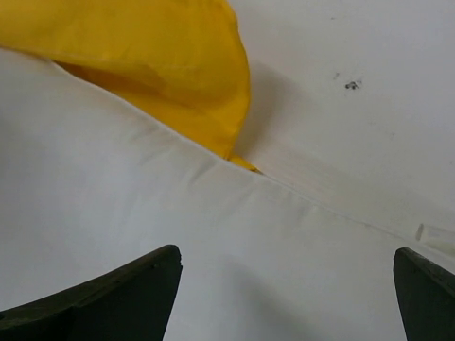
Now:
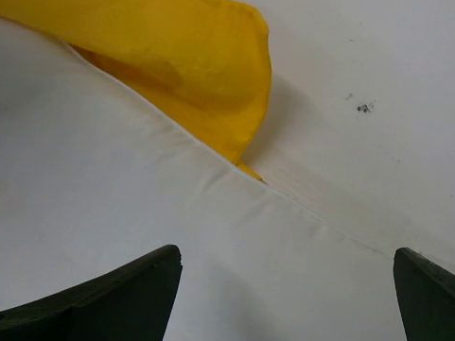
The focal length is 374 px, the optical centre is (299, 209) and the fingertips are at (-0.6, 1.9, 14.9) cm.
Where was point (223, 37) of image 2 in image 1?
[196, 33]
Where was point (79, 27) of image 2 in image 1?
[57, 42]
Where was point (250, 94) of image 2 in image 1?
[232, 86]
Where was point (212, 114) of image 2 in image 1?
[200, 111]
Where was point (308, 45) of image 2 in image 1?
[289, 30]
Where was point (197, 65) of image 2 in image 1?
[175, 64]
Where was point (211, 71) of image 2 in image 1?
[190, 68]
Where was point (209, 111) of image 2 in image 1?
[197, 109]
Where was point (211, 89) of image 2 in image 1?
[193, 85]
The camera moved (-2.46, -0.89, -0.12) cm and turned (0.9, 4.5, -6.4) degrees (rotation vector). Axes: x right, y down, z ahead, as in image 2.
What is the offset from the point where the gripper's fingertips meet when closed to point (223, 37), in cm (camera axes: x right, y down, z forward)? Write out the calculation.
Same point in image 1: (196, 33)
Lens distortion: small
With the camera's turn undone = (196, 33) rotated by (-0.9, -4.5, 6.4) degrees = (185, 24)
Disparity in x = 185 - 223 = -38 px
Pixels from centre = 185 - 299 = -114 px
Depth = (focal length * move right - pixels from centre * move ahead) / disparity = (374 * (-2.46) - (-114) * (-0.12)) / (-38) = (-920.04 - 13.68) / (-38) = -933.72 / (-38) = 24.6 cm
Right of the camera = (x - centre x) * depth / focal length = (223 - 299) * 24.6 / 374 = -5.0 cm
Down from the camera = (y - centre y) * depth / focal length = (37 - 209) * 24.6 / 374 = -11.3 cm
Offset = (right, down, depth) - fingertips = (-5.0, -11.3, 24.6) - (-0.6, 1.9, 14.9) = (-4.4, -13.2, 9.7) cm
Would closing now pinch that exact spot? no
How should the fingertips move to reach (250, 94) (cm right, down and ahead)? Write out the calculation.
Same point in image 1: (232, 86)
Lens distortion: small
With the camera's turn undone = (232, 86) rotated by (-0.9, -4.5, 6.4) degrees = (216, 82)
Disparity in x = 216 - 250 = -34 px
Pixels from centre = 216 - 299 = -83 px
Depth = (focal length * move right - pixels from centre * move ahead) / disparity = (374 * (-2.46) - (-83) * (-0.12)) / (-34) = (-920.04 - 9.96) / (-34) = -930 / (-34) = 27.4 cm
Right of the camera = (x - centre x) * depth / focal length = (250 - 299) * 27.4 / 374 = -3.6 cm
Down from the camera = (y - centre y) * depth / focal length = (94 - 209) * 27.4 / 374 = -8.4 cm
Offset = (right, down, depth) - fingertips = (-3.6, -8.4, 27.4) - (-0.6, 1.9, 14.9) = (-3.0, -10.3, 12.5) cm
Would closing now pinch that exact spot? no
